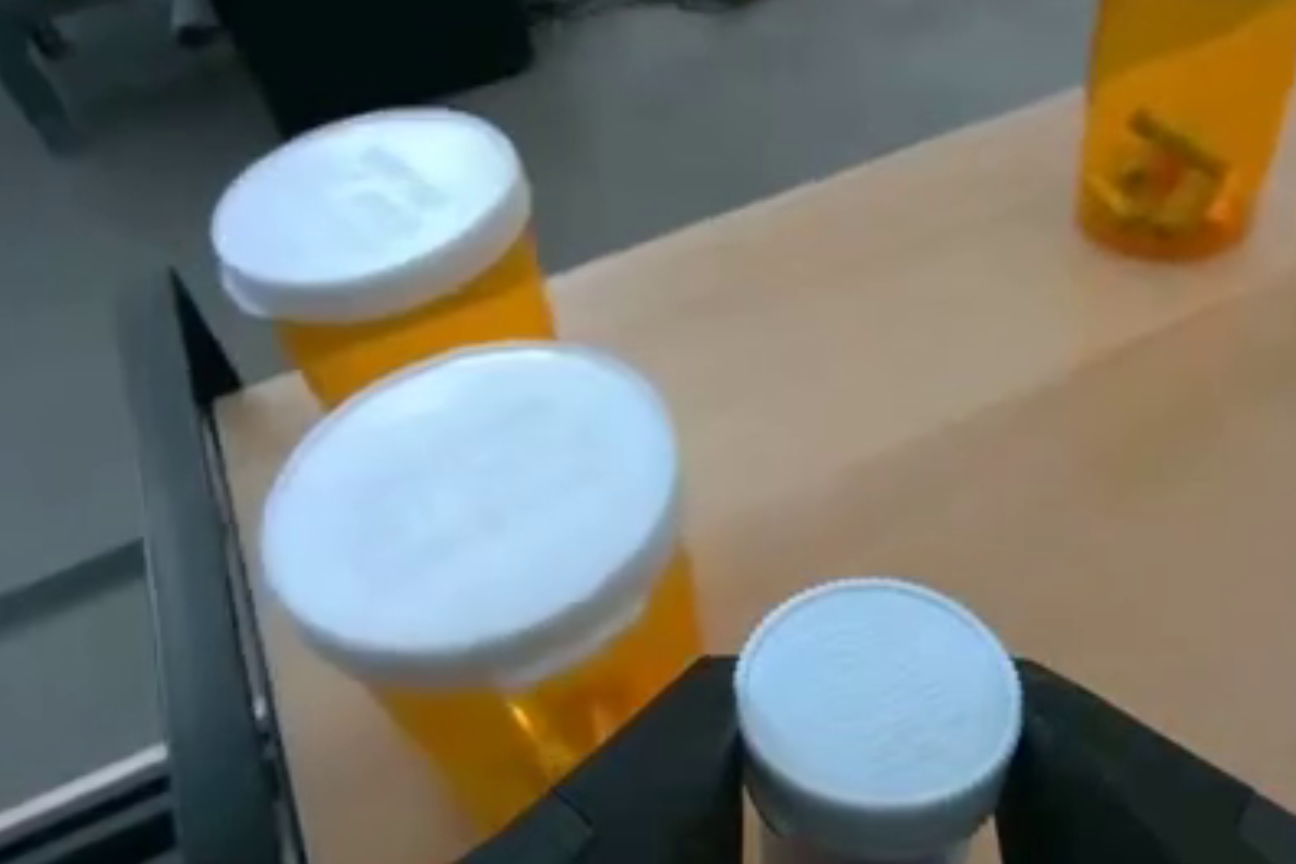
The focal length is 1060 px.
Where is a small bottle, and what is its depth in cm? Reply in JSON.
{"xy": [868, 777], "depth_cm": 8.8}
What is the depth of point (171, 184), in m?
2.235
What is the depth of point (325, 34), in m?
2.174
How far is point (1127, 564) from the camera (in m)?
0.178
